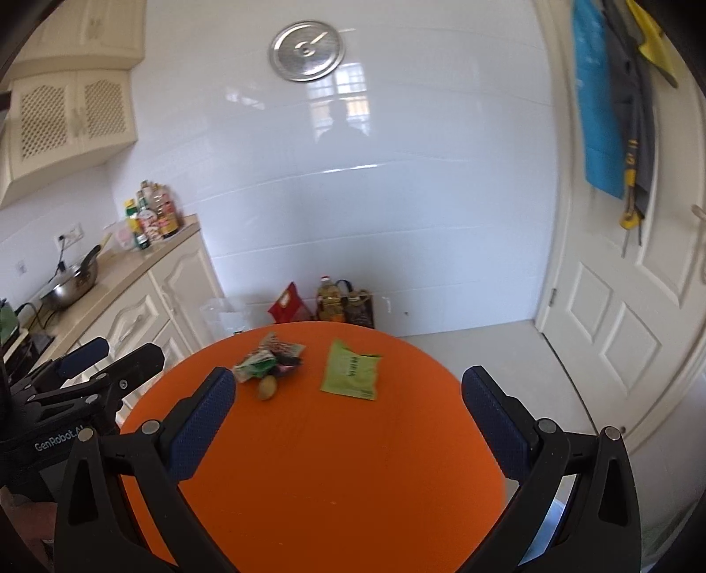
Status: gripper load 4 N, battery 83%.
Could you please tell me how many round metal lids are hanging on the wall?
There is one round metal lid on the wall.
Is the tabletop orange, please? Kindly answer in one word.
Yes
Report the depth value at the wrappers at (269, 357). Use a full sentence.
In this image, the depth of the wrappers at (269, 357) is roughly 40.3 centimetres.
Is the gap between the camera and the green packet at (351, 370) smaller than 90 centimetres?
Yep
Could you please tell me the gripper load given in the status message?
4 N
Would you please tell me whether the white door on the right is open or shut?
The white door is shut.
